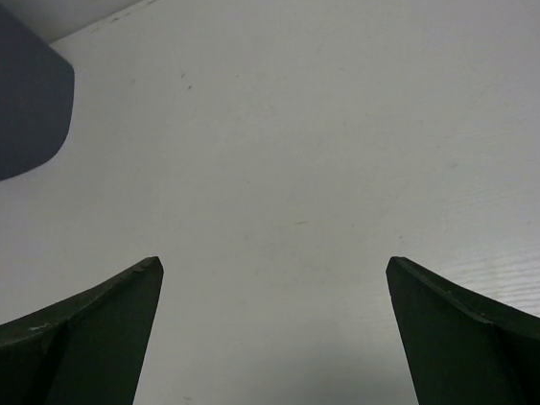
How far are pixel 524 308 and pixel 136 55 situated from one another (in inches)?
22.60

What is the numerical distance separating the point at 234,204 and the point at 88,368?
0.325m

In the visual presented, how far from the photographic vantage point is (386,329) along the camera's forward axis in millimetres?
314

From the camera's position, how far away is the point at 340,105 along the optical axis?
1.320 feet

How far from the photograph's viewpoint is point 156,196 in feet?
1.521

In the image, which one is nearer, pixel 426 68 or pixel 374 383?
pixel 374 383

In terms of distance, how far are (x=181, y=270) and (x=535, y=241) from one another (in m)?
0.334

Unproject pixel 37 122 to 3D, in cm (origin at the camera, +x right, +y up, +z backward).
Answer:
(-32.7, 11.3, -53.4)

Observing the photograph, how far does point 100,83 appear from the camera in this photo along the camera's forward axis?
1.914 ft

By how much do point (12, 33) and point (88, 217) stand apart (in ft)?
0.899

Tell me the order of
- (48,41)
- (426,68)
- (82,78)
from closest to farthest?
(426,68), (82,78), (48,41)

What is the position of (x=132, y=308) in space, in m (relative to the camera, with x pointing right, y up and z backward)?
(-0.044, -0.034, -0.121)

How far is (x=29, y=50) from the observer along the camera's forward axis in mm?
539

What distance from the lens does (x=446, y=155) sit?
0.341 meters

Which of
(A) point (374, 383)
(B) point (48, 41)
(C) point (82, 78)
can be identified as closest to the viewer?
(A) point (374, 383)

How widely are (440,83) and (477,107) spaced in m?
0.043

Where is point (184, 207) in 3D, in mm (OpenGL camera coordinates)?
(-99, -6, -441)

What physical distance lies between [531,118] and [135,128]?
18.01 inches

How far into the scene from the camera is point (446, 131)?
34.8 cm

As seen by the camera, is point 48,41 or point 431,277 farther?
point 48,41

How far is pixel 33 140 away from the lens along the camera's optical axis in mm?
537

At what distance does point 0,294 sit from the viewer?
52.0 centimetres

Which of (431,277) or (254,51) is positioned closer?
(431,277)
